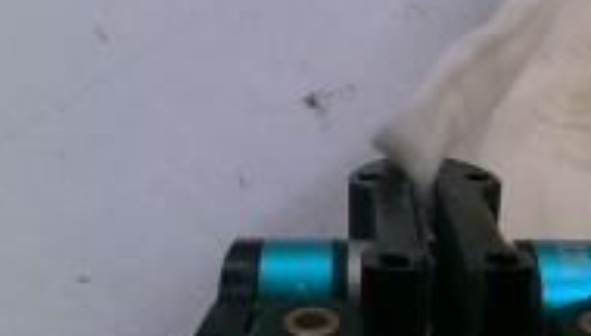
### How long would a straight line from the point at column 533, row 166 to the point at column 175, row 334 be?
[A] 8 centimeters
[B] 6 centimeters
[A] 8 centimeters

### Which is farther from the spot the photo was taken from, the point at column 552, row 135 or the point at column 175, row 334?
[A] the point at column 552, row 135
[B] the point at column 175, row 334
[A] the point at column 552, row 135

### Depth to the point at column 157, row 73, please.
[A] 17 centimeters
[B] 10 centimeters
[A] 17 centimeters

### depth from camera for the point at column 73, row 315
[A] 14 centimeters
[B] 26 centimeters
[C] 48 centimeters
[A] 14 centimeters

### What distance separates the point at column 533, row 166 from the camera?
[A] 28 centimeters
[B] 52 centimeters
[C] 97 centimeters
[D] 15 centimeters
[D] 15 centimeters

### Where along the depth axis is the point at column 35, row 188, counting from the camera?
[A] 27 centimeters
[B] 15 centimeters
[B] 15 centimeters

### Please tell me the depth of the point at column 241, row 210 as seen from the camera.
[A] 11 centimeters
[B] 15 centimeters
[B] 15 centimeters

